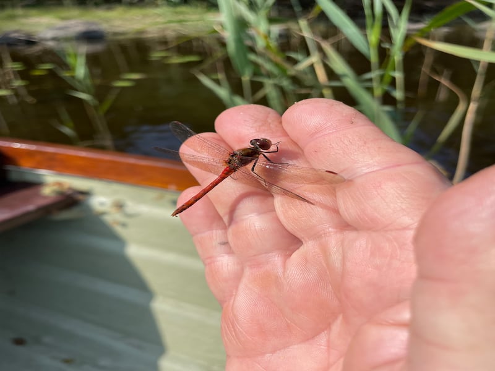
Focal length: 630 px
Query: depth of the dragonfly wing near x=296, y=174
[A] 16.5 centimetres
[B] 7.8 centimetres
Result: A
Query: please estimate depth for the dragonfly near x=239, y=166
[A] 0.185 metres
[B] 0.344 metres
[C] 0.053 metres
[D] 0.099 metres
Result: A
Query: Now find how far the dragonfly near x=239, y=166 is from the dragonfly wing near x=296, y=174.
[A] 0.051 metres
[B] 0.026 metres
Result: B
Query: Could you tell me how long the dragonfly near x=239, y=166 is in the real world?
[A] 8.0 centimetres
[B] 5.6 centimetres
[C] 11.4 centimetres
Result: B
